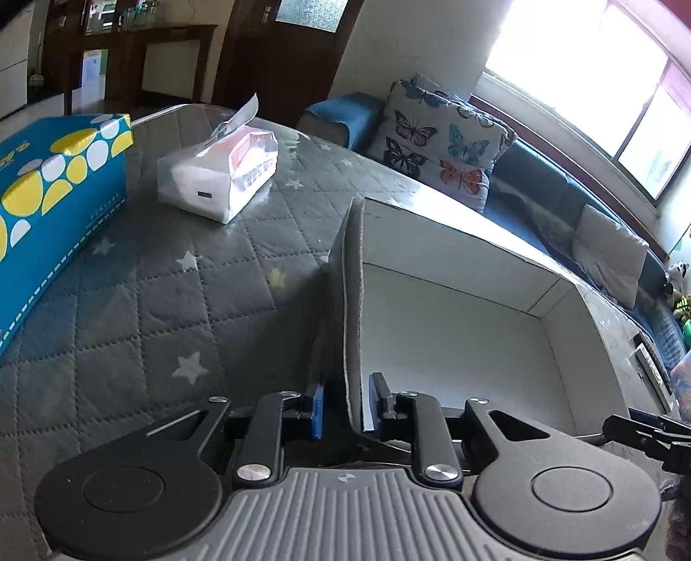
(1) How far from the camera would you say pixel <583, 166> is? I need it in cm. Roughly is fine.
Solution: approximately 181 cm
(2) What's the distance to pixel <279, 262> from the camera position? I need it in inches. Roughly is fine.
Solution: approximately 11 in
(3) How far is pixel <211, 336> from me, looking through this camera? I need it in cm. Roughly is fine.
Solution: approximately 21 cm
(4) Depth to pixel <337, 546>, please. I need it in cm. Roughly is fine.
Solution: approximately 4 cm
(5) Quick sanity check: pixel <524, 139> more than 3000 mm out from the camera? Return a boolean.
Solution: false
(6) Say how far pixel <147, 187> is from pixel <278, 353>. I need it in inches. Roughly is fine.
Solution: approximately 10 in
